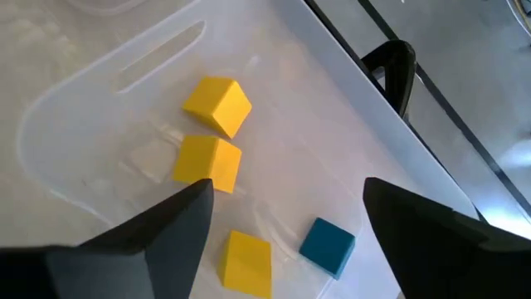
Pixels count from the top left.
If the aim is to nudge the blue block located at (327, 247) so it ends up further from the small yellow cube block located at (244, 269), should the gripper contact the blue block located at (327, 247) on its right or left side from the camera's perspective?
left

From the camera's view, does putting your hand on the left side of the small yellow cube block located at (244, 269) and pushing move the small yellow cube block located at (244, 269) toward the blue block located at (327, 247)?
yes

